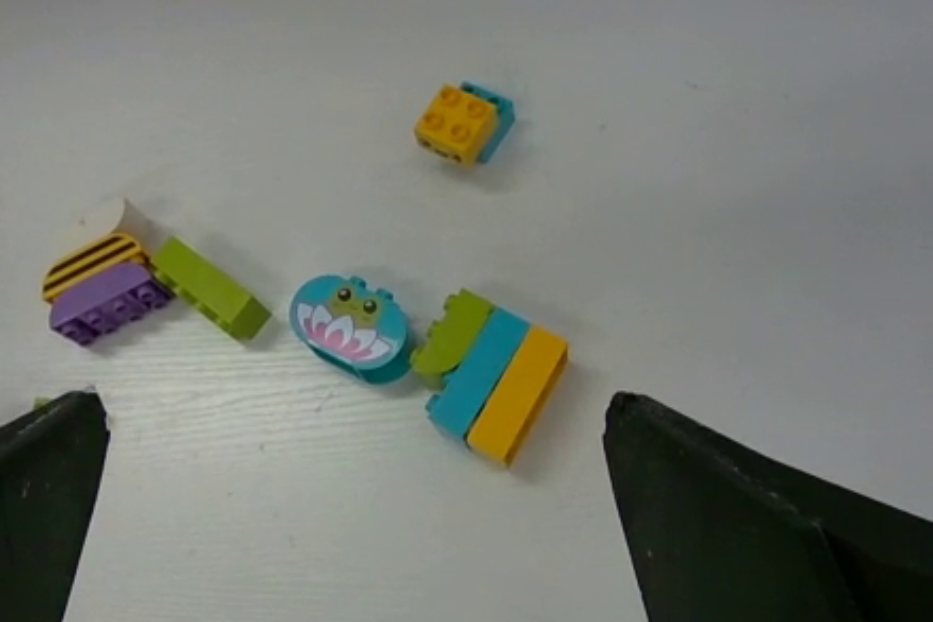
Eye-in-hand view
Q1. Would lining up on the lime green brick at x=209, y=287 mean heading right?
A1. Nope.

Q2. Would the lime green brick at x=209, y=287 remain out ahead of the end effector after it moves 40 centimeters forward?
A2. Nope.

